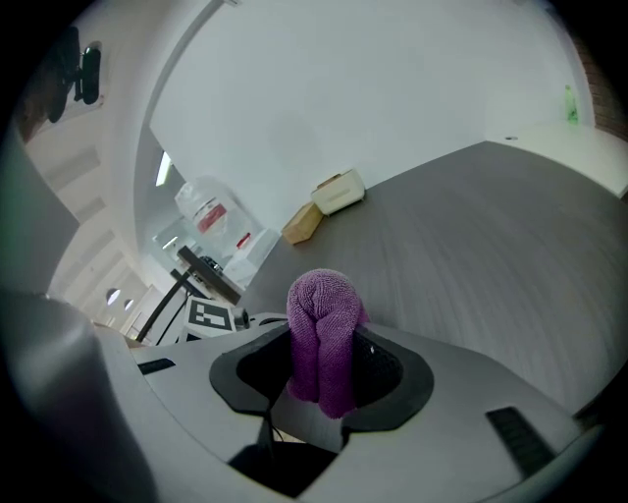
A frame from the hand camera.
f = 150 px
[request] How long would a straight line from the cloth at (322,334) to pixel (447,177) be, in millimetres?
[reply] Roughly 561 mm.
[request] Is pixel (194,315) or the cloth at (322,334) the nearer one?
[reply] The closer one is the cloth at (322,334).
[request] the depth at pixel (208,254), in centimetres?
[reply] I'd say 366.3 cm.
